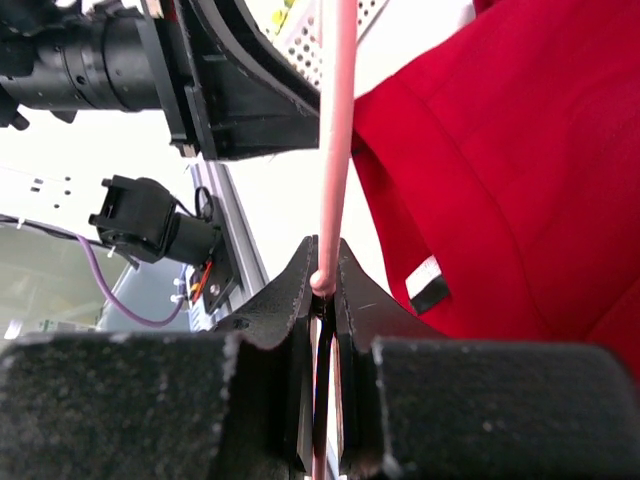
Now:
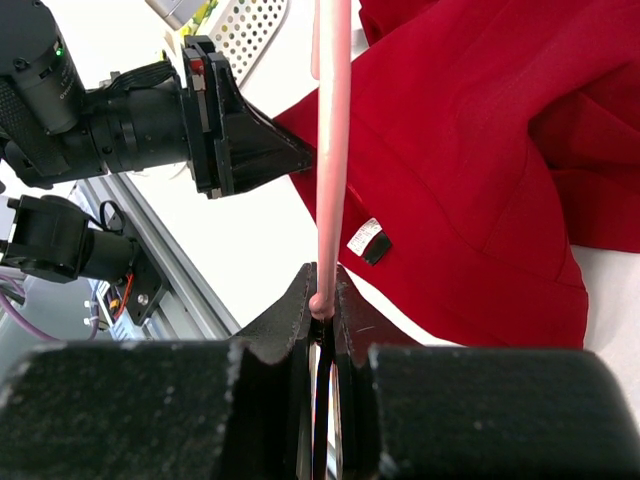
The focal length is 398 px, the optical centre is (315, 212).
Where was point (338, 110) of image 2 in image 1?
moved
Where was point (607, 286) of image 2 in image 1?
out of view
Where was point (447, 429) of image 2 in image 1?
on the gripper
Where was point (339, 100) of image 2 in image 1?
moved
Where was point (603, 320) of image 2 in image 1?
out of view
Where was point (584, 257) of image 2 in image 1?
out of view
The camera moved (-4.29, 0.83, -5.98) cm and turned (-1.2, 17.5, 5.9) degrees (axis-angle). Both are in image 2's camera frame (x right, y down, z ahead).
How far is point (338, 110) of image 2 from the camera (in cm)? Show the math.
Same point in image 1: it moved, so can't triangulate
Depth by eye ~ 8.3 cm
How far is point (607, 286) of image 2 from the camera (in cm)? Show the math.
Same point in image 1: out of view, so can't triangulate
Depth by eye ~ 22.9 cm
